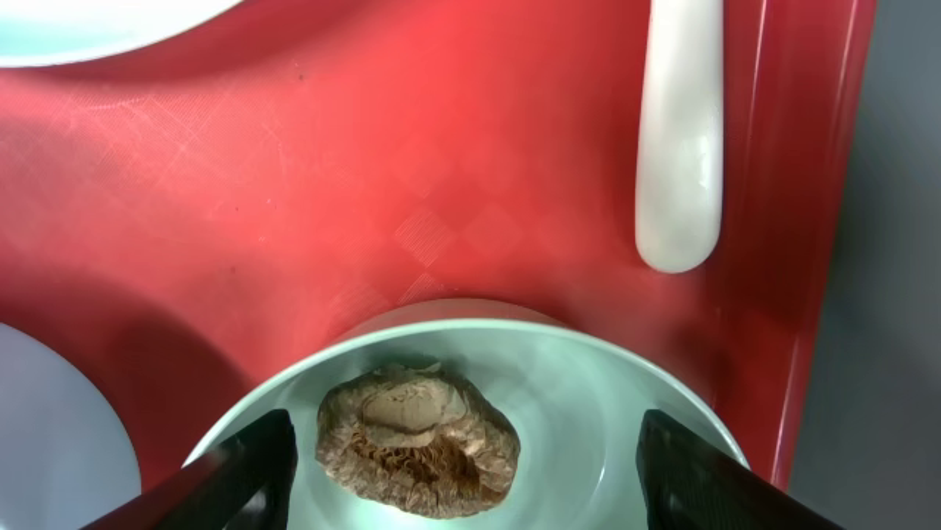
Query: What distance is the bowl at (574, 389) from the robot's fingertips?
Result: About 1.8 in from the bowl at (574, 389).
